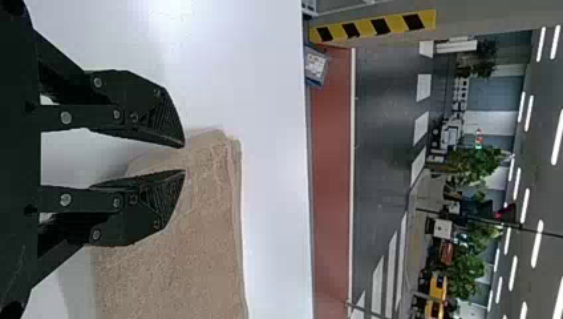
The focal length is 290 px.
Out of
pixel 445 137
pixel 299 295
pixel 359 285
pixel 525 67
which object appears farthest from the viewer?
pixel 525 67

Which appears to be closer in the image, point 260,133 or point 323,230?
point 260,133

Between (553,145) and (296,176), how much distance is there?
30.160 feet

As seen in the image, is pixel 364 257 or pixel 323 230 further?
pixel 364 257

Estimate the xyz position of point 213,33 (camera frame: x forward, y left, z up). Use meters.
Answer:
(0.310, 0.074, 0.134)

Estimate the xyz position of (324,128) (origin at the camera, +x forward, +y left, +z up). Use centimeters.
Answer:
(251.1, -37.4, 26.1)

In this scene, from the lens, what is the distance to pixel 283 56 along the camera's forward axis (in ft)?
1.35

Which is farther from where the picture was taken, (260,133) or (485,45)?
(485,45)

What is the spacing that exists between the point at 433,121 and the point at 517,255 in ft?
16.43

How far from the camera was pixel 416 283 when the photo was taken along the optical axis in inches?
322.78

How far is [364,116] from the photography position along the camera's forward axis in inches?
130.85

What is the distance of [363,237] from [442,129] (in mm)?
6255

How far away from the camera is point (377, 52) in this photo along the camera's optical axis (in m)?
3.50

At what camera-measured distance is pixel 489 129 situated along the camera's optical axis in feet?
43.34

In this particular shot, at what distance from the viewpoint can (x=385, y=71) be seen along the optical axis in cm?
387.7

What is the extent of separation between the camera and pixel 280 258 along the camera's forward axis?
1.523 ft

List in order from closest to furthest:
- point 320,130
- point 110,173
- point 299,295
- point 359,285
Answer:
point 110,173 → point 299,295 → point 320,130 → point 359,285

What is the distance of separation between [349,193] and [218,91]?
3040 millimetres

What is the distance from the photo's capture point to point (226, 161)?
33.1cm

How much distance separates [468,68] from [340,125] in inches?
514.27

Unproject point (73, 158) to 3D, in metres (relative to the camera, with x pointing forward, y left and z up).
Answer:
(0.233, 0.170, 0.000)

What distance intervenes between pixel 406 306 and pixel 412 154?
3.84m

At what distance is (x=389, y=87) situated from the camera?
4135mm
